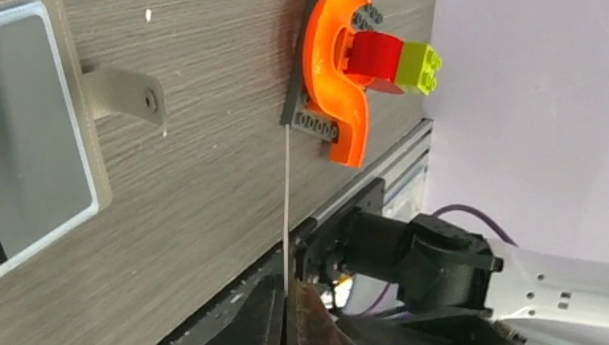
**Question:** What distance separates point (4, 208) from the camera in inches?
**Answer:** 8.6 inches

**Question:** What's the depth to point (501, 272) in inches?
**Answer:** 19.3 inches

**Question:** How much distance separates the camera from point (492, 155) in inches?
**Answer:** 31.1 inches

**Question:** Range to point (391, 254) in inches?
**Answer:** 21.3 inches

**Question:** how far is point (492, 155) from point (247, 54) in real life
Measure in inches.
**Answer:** 20.3 inches

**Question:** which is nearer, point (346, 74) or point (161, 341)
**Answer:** point (161, 341)

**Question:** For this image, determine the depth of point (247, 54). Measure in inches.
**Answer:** 14.6 inches

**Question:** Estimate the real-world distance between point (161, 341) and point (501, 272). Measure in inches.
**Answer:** 11.7 inches

